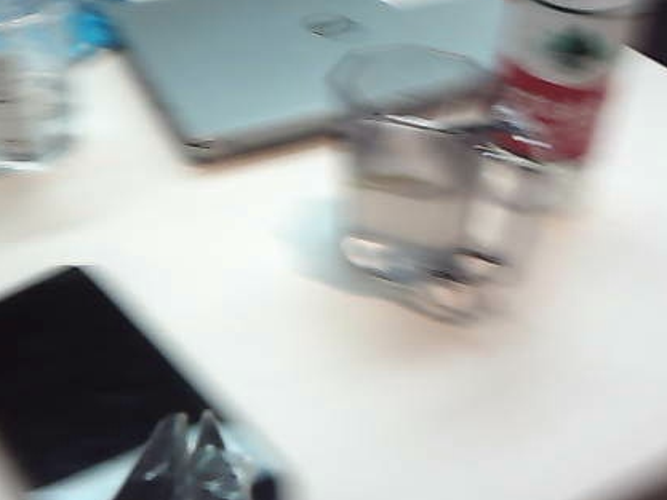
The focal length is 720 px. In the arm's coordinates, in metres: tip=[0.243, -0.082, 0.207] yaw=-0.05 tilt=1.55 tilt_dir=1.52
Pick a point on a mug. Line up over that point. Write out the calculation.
Mug: pixel (408, 171)
Going straight down, the gripper lands: below the image
Offset right in the image ≈ 0.071 m
Offset up in the image ≈ 0.219 m
Image right, in the arm's axes = (cos(yaw), sin(yaw)) = (cos(-0.05), sin(-0.05)) = (0.999, -0.050)
Image up, in the arm's axes = (-sin(yaw), cos(yaw)) = (0.050, 0.999)
Move = offset right · image right + offset up · image up = 0.071 · (0.999, -0.050) + 0.219 · (0.050, 0.999) = (0.082, 0.215) m
Target = tip + move = (0.243, -0.082) + (0.082, 0.215) = (0.325, 0.133) m
Distance to move = √(0.082² + 0.215²) = 0.230 m
Lined up already (within 0.02 m)? 0.230 ≥ 0.02, so no
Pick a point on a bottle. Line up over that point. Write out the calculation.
Bottle: pixel (560, 42)
Going straight down, the gripper lands: below the image
Offset right in the image ≈ 0.155 m
Offset up in the image ≈ 0.284 m
Image right, in the arm's axes = (cos(yaw), sin(yaw)) = (cos(-0.05), sin(-0.05)) = (0.999, -0.050)
Image up, in the arm's axes = (-sin(yaw), cos(yaw)) = (0.050, 0.999)
Move = offset right · image right + offset up · image up = 0.155 · (0.999, -0.050) + 0.284 · (0.050, 0.999) = (0.169, 0.276) m
Target = tip + move = (0.243, -0.082) + (0.169, 0.276) = (0.412, 0.194) m
Distance to move = √(0.169² + 0.276²) = 0.324 m
Lined up already (within 0.02 m)? 0.324 ≥ 0.02, so no
